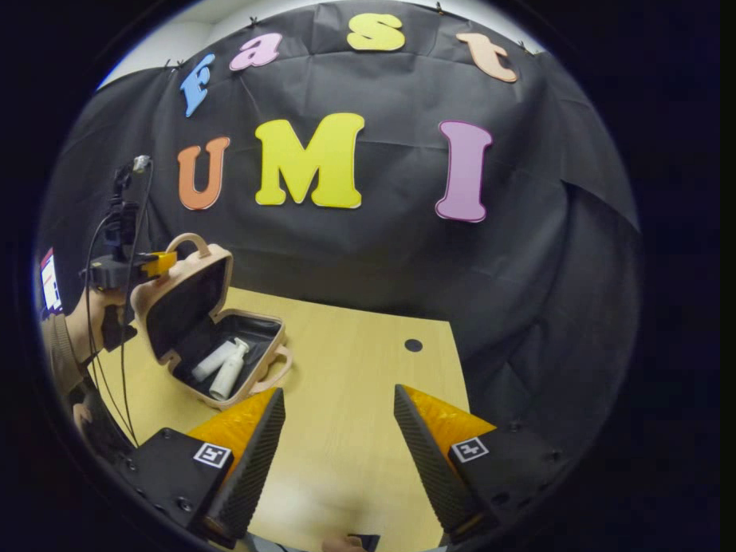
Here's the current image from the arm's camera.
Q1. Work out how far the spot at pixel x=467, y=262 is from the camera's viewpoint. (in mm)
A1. ~772 mm

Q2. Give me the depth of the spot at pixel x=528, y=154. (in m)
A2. ~0.619 m

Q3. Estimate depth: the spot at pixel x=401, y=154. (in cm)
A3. ~65.6 cm

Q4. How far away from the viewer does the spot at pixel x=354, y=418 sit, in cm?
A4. ~48.4 cm

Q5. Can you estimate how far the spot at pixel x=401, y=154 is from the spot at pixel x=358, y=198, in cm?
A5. ~19.2 cm

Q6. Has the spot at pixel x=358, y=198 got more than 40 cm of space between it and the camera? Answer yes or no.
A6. yes

